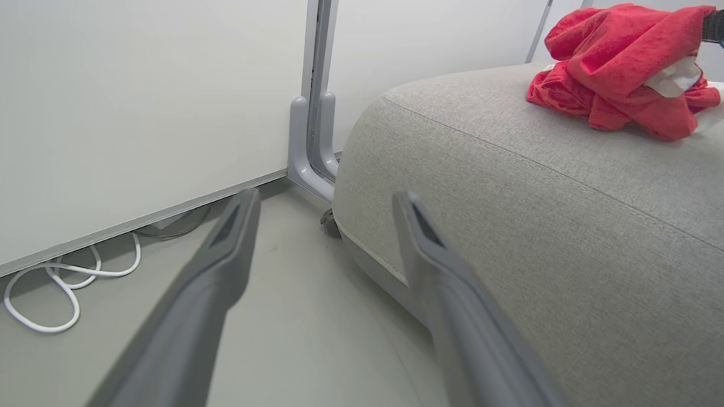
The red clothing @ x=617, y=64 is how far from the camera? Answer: That's 319 millimetres.
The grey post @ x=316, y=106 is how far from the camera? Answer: That's 742 millimetres.
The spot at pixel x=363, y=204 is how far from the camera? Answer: That's 504 millimetres.
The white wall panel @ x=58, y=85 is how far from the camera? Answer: That's 390 millimetres.
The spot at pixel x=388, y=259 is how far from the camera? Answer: That's 497 millimetres.
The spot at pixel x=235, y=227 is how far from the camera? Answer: That's 86 millimetres.
